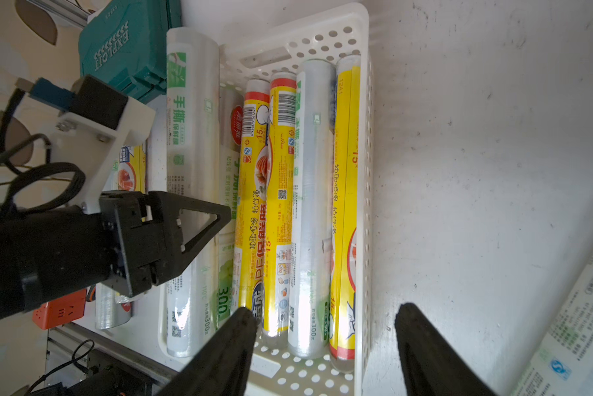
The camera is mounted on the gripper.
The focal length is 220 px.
Prompt: Forward gap along the gripper's pointing direction between gripper tips and the white perforated basket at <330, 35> (m)?
Response: About 0.199 m

Prompt: Should the hand be moved left or right to match up with the white plastic wrap roll at <308, 339>?
Response: Left

Prompt: Compute the distance along the gripper's forward axis from the finger tips to the white plastic wrap roll at <308, 339>. (Unit: m)
Response: About 0.086 m

